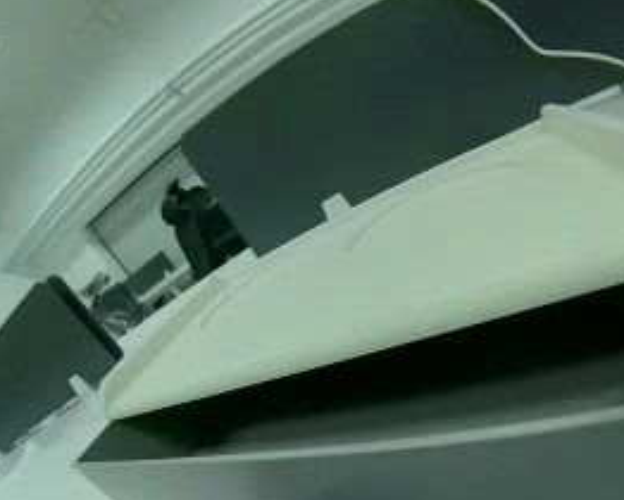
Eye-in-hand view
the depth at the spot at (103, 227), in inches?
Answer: 155.6 in
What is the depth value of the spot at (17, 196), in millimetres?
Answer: 3313 mm
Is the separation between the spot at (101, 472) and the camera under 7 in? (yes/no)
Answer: Yes
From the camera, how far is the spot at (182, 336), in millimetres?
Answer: 193 mm
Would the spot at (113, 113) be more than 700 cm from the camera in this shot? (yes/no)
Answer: No
